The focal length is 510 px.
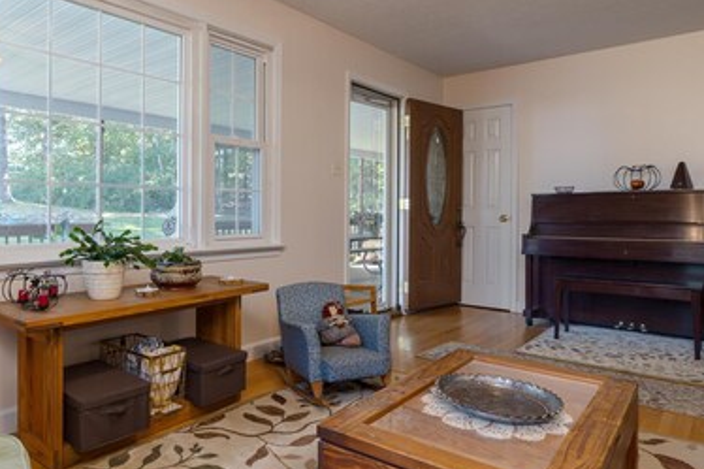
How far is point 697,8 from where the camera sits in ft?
14.7

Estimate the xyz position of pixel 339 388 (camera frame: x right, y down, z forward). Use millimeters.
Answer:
(-102, 951, 3193)

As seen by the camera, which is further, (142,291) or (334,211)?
(334,211)

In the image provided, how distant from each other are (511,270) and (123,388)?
4.67m

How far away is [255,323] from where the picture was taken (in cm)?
371

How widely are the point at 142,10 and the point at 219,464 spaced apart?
2.54 meters

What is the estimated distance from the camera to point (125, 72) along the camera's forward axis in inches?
111

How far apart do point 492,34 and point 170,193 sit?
3297 millimetres

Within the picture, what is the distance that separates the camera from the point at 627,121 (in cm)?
538

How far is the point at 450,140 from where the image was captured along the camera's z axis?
234 inches

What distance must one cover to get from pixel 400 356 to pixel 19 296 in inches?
104

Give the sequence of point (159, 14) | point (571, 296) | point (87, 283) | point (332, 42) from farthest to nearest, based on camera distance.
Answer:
point (571, 296) > point (332, 42) > point (159, 14) > point (87, 283)

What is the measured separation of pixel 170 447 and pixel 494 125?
4.99 meters

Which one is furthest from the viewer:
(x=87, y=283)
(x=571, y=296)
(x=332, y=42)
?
(x=571, y=296)

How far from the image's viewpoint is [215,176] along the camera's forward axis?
3.43 m

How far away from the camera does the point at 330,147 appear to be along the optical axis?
439 centimetres

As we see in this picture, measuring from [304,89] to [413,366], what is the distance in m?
2.26

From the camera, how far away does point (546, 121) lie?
5.75 m

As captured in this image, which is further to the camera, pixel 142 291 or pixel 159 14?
pixel 159 14

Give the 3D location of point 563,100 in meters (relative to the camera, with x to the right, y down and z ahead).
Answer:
(2.05, -1.35, 5.66)

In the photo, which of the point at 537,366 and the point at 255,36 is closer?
the point at 537,366

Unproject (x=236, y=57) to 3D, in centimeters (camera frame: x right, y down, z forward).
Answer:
(-86, -129, 363)

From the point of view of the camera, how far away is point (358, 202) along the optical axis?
201 inches
